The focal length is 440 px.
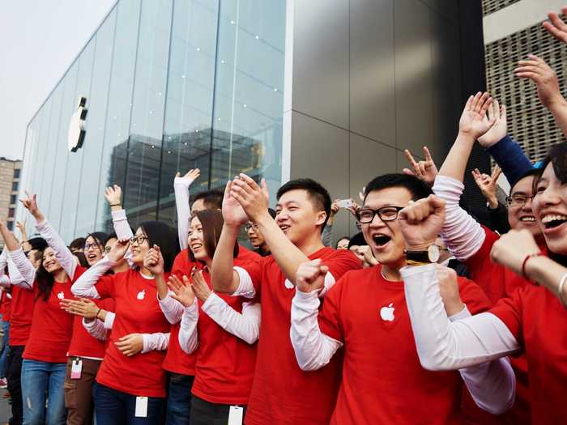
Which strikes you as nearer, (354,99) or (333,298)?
(333,298)

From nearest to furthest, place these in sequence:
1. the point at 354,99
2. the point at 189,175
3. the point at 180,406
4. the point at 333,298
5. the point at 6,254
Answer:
the point at 333,298, the point at 180,406, the point at 189,175, the point at 6,254, the point at 354,99

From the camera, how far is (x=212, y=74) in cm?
639

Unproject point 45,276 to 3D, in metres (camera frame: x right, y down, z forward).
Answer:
(-1.85, 0.50, 3.45)

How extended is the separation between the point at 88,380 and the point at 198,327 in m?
1.32

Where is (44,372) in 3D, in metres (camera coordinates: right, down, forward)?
(-1.78, 1.20, 3.30)

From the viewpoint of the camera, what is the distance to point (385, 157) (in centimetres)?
614

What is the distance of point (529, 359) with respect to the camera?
1.08 meters

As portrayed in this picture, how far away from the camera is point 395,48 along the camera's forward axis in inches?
260

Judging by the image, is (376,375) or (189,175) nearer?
(376,375)

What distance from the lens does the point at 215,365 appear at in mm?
1959

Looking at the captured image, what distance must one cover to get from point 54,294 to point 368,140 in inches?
165

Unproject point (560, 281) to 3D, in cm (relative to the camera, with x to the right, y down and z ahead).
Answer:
(52, 13, 83)

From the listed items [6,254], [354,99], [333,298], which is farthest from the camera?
[354,99]

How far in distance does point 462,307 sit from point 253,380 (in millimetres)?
877

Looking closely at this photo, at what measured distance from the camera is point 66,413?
3.22m

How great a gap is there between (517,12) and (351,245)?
4.19m

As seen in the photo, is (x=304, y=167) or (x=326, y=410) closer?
(x=326, y=410)

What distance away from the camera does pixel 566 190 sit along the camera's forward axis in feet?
3.38

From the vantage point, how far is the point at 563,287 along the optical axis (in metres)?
0.83

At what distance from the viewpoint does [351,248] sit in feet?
9.90

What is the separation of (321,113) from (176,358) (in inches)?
149

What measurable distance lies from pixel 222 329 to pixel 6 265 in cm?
359
